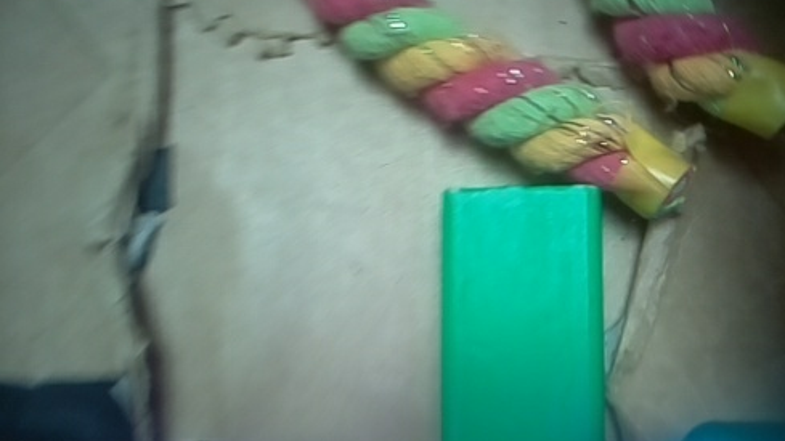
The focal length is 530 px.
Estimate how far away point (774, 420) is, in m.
0.10
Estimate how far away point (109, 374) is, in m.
0.11
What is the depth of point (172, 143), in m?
0.11
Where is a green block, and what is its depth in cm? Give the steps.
Position in the image: (520, 327)
Opposite edges: (442, 359), (602, 359)
Apparent size = 602 - 442 = 160 px
Real size ≈ 2.9 cm
Distance from the camera = focal length · real size / apparent size = 530 · 2.9 / 160 = 9.6 cm
